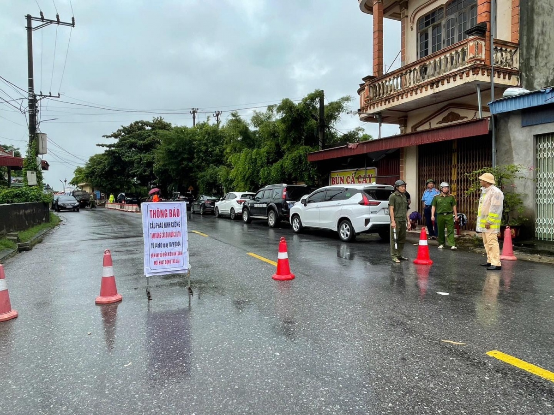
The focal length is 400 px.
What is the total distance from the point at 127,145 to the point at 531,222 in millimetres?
42981

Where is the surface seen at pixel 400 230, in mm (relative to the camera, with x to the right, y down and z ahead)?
(2621, 483, 8500)

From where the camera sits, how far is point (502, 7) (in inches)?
530

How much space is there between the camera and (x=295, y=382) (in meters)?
3.20

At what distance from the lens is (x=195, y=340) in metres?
4.14

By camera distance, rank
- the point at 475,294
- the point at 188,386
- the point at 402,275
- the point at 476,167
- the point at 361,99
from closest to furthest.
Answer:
the point at 188,386, the point at 475,294, the point at 402,275, the point at 476,167, the point at 361,99

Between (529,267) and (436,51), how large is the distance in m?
8.45

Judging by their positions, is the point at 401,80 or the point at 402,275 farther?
the point at 401,80

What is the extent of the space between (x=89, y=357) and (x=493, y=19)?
47.4 feet

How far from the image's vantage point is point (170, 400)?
9.83ft

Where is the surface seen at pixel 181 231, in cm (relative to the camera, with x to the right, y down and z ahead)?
(-150, 38, 634)

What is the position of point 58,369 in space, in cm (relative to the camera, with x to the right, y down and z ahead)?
(-194, 143, 356)

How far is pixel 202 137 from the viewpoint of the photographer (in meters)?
33.8

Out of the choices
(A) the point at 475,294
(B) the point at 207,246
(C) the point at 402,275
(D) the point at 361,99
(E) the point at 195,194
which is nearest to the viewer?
(A) the point at 475,294

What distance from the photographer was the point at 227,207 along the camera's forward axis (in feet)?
73.2

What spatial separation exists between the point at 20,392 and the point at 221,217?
2044 centimetres

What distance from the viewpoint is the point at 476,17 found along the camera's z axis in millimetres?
14398

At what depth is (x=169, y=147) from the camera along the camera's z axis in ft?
111

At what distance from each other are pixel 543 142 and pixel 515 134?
79 centimetres

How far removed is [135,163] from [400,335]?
4346 cm

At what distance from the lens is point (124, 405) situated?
294 centimetres

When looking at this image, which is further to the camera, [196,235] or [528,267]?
[196,235]

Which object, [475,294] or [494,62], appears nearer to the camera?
[475,294]
